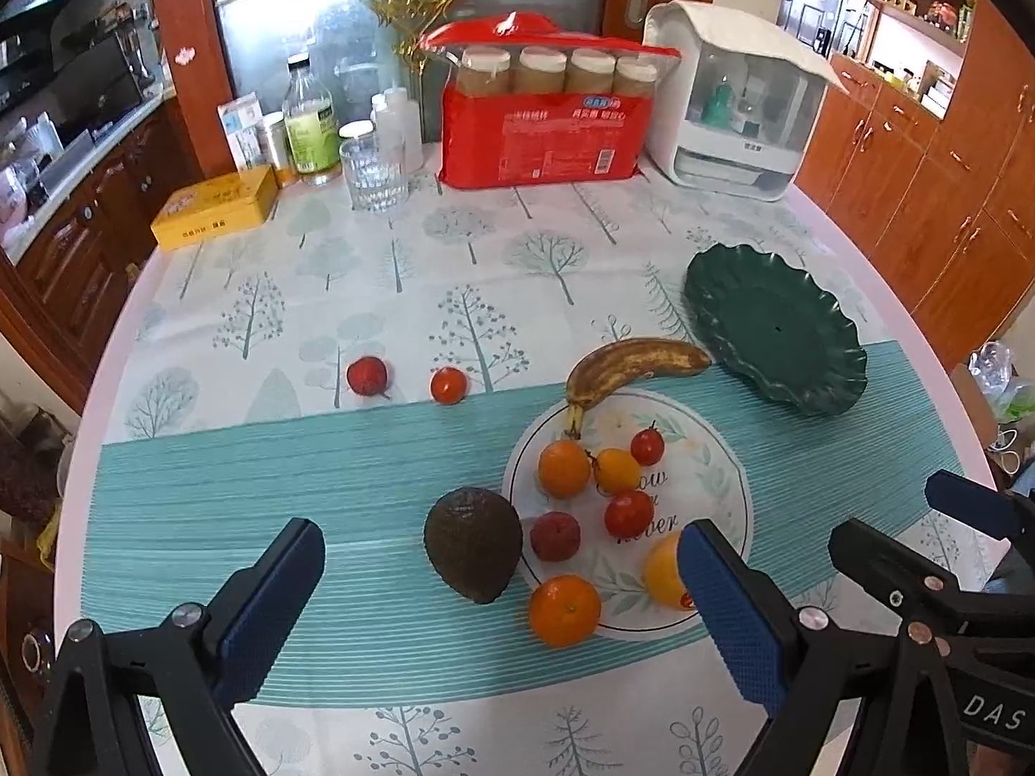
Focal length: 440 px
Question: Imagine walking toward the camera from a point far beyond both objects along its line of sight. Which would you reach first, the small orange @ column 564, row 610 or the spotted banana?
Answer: the spotted banana

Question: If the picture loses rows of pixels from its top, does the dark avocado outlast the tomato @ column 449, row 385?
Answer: yes

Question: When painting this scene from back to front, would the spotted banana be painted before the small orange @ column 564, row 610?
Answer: yes

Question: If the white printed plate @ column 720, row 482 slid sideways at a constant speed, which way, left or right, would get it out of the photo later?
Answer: left

